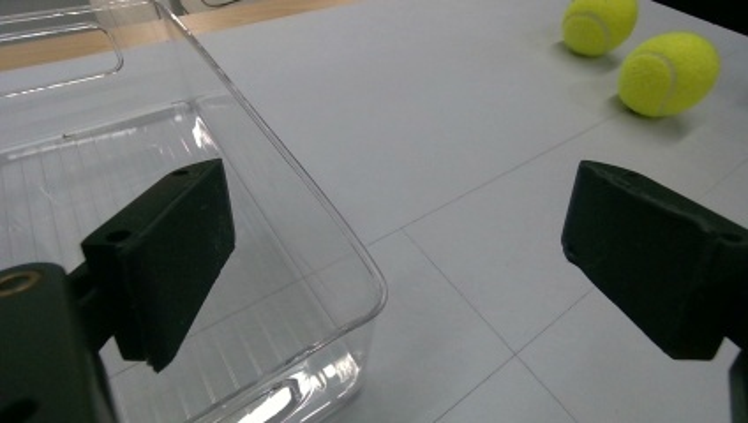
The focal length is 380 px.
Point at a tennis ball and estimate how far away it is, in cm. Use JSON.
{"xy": [669, 74], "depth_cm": 29.3}
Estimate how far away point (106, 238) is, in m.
0.063
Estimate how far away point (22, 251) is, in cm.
19.5
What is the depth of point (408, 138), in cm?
28.4
